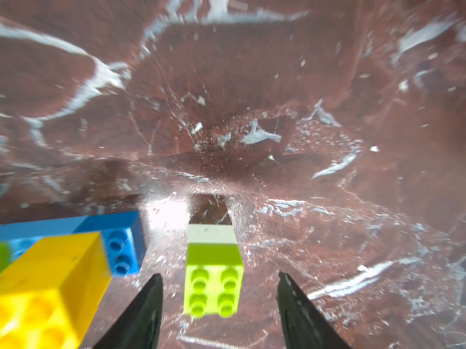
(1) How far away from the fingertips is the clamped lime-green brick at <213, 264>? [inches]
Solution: 0.5 inches.
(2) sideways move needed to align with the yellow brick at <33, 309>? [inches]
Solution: 2.9 inches to the left.
